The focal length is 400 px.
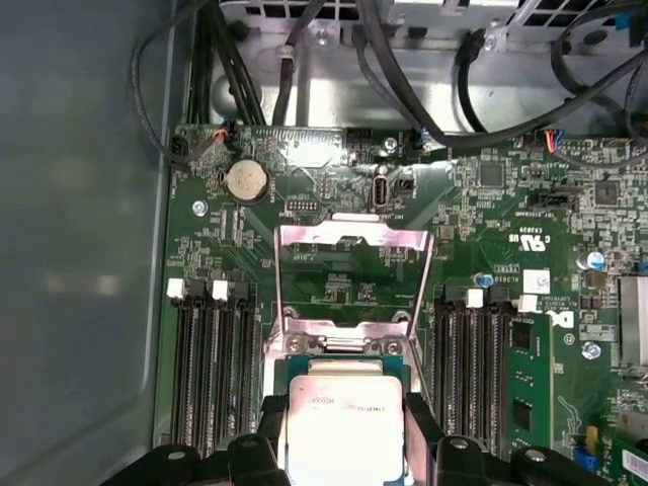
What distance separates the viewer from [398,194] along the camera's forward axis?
20.0 cm

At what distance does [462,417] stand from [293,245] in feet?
0.377

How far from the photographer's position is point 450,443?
0.107m

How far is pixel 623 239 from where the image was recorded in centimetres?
19.9

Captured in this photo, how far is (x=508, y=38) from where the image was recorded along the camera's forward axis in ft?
0.736

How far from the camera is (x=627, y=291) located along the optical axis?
19.1cm

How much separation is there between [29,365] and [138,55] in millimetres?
125

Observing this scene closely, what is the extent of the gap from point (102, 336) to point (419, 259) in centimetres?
14.2

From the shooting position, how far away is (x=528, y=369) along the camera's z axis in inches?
6.84

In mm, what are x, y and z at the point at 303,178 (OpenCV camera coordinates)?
(-9, -35, 203)

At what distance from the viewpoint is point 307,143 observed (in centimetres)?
20.5

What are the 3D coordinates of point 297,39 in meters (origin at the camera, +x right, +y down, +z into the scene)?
(-0.014, -0.114, 0.221)

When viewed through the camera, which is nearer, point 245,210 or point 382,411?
point 382,411

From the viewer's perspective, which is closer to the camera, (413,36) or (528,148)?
(528,148)

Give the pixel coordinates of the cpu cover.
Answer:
(353, 236)

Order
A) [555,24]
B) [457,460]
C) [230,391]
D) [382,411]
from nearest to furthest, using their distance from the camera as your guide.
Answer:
[457,460], [382,411], [230,391], [555,24]

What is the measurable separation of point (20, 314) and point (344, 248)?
131 millimetres

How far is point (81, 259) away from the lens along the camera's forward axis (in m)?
0.137
